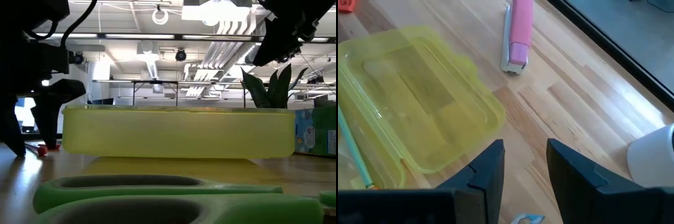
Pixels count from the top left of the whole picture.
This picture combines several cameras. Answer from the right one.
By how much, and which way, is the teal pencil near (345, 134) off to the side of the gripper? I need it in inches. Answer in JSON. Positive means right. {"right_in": -8.2}
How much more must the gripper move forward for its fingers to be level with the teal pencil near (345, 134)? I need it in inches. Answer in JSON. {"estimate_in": 4.7}
